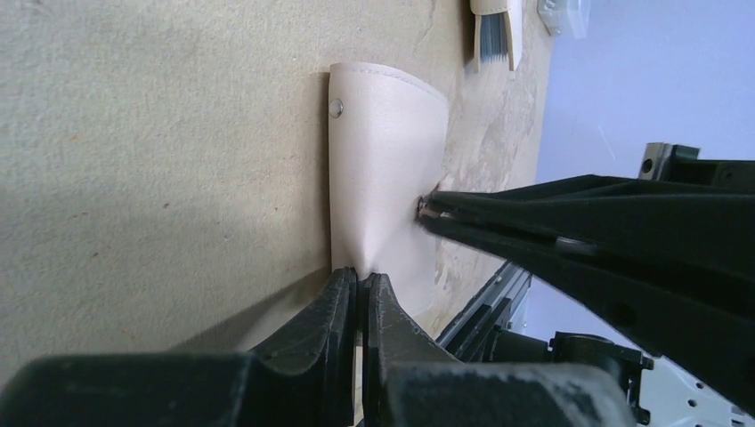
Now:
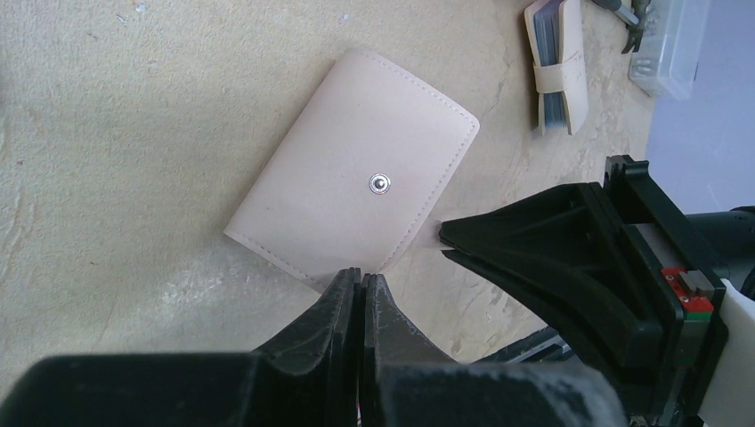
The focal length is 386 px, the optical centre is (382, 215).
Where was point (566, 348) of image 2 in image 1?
[494, 305]
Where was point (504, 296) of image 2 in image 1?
[445, 272]
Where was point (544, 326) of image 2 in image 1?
[477, 289]
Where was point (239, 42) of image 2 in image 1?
out of view
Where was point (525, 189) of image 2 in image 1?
[460, 140]
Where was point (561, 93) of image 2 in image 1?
[503, 16]
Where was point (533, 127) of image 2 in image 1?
[467, 62]
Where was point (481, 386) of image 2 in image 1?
on the gripper
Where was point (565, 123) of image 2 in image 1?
[505, 56]
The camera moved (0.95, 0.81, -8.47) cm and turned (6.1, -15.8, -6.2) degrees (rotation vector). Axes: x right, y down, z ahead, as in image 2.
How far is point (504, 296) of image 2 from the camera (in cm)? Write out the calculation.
In image 1: (445, 272)
Lens distortion: small
Without the rotation = (445, 272) rotated by (-6.1, 15.8, 6.2) degrees = (556, 336)
Parallax in x = 556 − 504 = 52 px
Pixels from centre = 556 − 382 = 174 px
Depth = (focal length × move right − pixels from centre × move ahead) / parallax = (386 × 0.95 − 174 × (-8.47)) / 52 = (366.7 − (-1473.78)) / 52 = 1840.48 / 52 = 35.4 cm
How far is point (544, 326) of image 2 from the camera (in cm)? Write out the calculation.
In image 1: (477, 289)
Lens distortion: small
Without the rotation = (477, 289) rotated by (-6.1, 15.8, 6.2) degrees = (594, 362)
Parallax in x = 594 − 544 = 50 px
Pixels from centre = 594 − 382 = 212 px
Depth = (focal length × move right − pixels from centre × move ahead) / parallax = (386 × 0.95 − 212 × (-8.47)) / 50 = (366.7 − (-1795.64)) / 50 = 2162.34 / 50 = 43.2 cm
